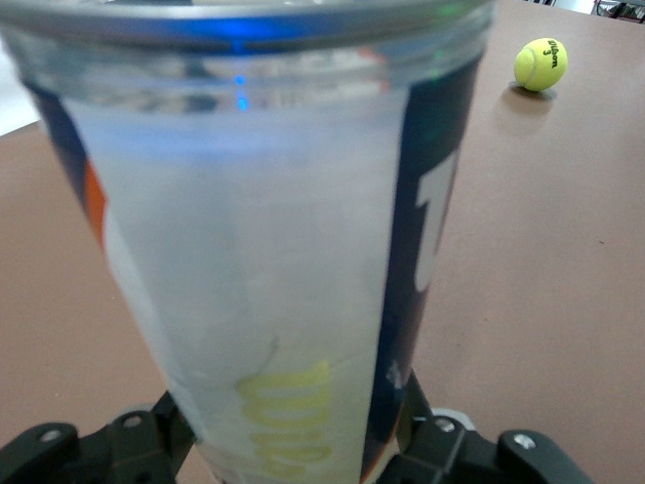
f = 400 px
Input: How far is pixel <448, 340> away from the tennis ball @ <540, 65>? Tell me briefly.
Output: Just about 470 millimeters.
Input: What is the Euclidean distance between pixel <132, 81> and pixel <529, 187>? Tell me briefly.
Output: Just about 416 millimeters.
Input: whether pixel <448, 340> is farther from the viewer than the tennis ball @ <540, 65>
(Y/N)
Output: N
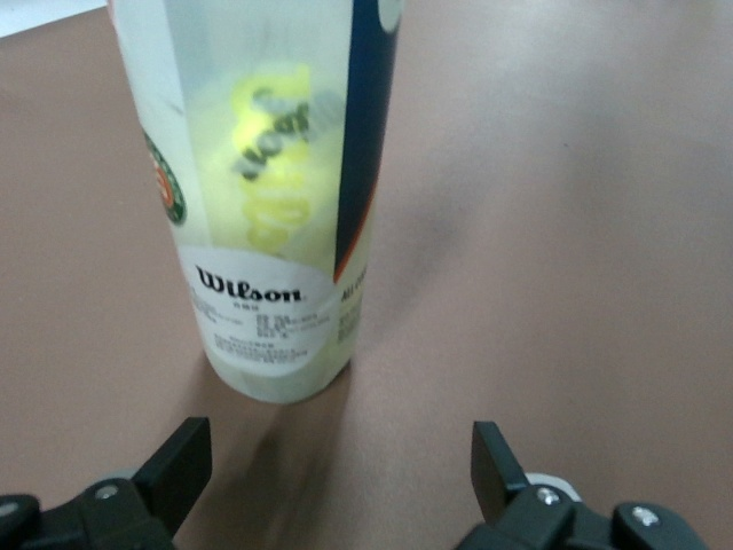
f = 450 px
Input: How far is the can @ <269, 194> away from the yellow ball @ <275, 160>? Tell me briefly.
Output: Just about 10 millimeters.
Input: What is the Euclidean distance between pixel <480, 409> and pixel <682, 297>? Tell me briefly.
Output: Just about 171 millimeters.
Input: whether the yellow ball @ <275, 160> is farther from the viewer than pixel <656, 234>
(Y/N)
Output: N
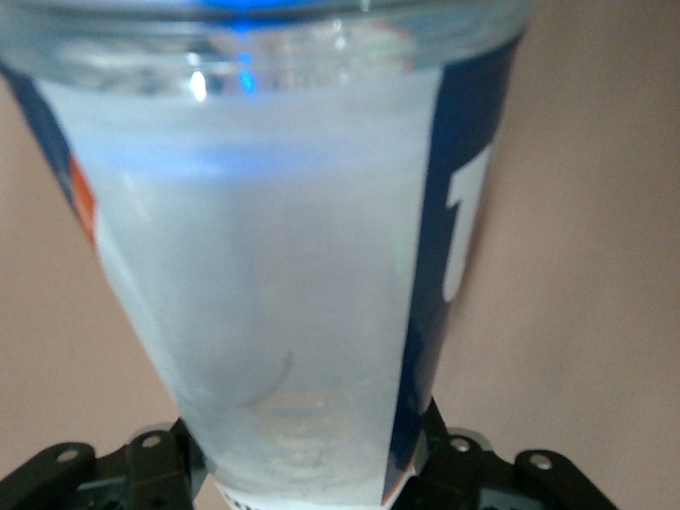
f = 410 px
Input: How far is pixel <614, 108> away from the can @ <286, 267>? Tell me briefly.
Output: Just about 218 millimeters.
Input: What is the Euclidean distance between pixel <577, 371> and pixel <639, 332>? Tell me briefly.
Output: Just about 42 millimeters.
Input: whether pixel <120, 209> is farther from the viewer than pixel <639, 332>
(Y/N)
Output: N
